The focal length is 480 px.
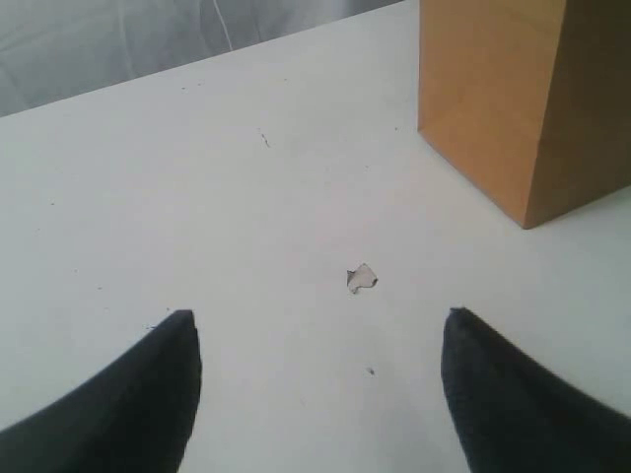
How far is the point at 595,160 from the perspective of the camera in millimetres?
314

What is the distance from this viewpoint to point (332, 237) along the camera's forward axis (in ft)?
1.184

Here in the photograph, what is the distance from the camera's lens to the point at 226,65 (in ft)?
2.151

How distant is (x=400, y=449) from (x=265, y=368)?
3.49 inches

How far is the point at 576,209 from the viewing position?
0.342m

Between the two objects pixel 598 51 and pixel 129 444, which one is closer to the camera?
pixel 129 444

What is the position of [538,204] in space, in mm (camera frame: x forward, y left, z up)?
(322, -148, 6)

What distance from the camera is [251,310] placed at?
1.053ft

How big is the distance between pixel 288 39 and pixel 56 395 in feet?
1.786

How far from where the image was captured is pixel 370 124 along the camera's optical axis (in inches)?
18.74

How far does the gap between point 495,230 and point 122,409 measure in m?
0.306

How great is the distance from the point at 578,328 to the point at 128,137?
47.0 cm

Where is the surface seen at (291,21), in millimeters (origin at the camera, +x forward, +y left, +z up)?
(760, 36, 301)

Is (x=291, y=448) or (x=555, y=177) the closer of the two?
(x=291, y=448)

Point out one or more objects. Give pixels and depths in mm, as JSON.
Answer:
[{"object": "bag", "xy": [513, 99], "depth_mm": 295}]

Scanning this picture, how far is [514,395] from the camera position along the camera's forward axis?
82 millimetres

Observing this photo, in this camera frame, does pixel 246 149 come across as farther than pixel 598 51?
Yes

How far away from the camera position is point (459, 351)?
0.106 metres
